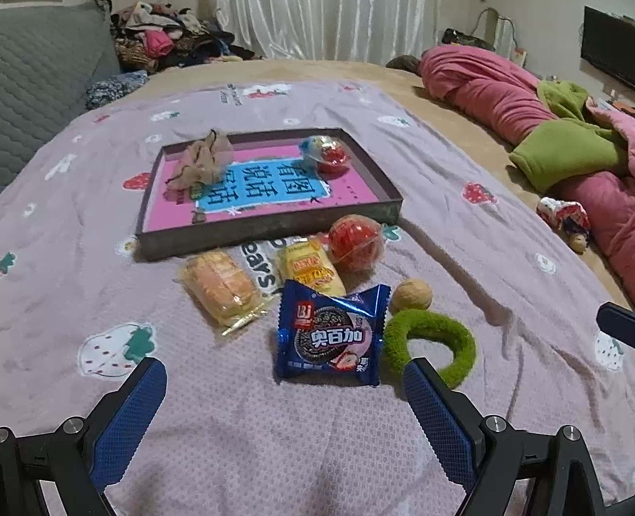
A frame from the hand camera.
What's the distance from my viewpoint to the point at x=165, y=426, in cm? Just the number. 16.1
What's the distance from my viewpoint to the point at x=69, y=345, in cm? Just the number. 18.9
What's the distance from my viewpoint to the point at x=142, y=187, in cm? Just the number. 38.4
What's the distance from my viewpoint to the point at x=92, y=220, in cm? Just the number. 32.1
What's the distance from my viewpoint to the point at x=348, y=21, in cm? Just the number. 206.5
